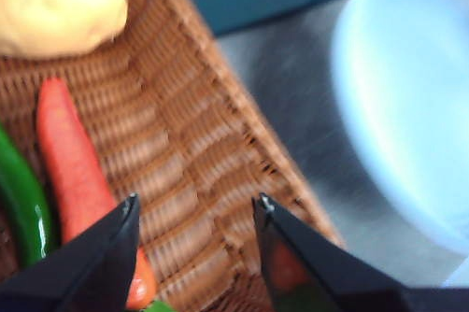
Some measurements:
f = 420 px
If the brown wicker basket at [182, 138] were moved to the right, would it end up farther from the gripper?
No
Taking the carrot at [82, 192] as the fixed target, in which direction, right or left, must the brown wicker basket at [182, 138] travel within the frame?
Left
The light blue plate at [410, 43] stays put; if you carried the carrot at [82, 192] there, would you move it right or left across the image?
Right
